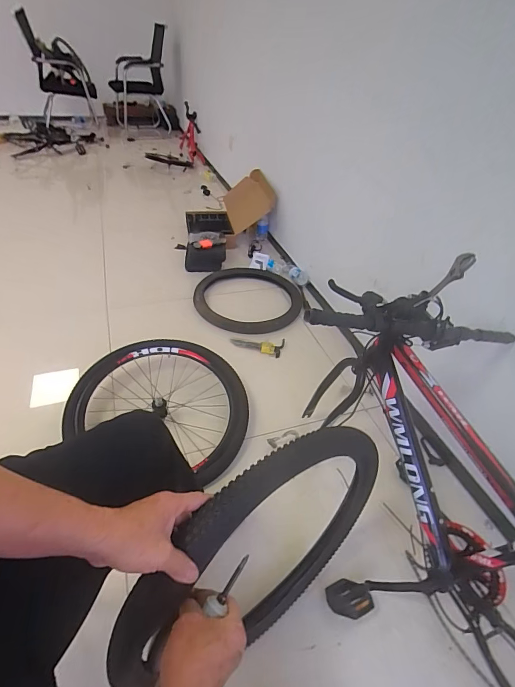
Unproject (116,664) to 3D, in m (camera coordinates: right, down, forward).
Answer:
(-0.195, 0.445, 0.512)

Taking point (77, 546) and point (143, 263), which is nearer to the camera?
point (77, 546)

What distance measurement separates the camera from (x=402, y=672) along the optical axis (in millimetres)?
742

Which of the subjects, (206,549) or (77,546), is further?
(206,549)

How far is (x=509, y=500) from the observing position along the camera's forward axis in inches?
24.81

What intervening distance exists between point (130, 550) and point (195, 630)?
0.363 feet

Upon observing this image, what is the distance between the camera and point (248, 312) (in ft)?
5.162

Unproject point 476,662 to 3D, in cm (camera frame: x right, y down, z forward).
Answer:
(43.6, 63.5, 73.3)

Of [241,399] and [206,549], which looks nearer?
[206,549]

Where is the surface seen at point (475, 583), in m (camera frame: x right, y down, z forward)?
(0.438, 0.482, 0.741)

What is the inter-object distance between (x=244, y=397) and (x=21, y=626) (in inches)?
31.44

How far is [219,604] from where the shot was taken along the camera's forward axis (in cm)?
42.5

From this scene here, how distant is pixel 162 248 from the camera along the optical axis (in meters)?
2.098

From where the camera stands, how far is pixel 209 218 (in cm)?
212.7

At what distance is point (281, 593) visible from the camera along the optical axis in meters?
0.770

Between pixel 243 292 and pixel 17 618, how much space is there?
55.47 inches

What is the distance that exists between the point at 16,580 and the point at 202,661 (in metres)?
0.249

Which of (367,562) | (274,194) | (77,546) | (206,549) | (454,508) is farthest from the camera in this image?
(274,194)

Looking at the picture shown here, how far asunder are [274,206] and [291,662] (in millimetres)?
1729

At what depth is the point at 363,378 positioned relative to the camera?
88.5 centimetres

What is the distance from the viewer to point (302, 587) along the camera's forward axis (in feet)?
2.560

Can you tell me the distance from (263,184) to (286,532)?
1.680 meters

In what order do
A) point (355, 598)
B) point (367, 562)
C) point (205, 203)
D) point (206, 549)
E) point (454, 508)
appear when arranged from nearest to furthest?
point (206, 549) → point (355, 598) → point (367, 562) → point (454, 508) → point (205, 203)
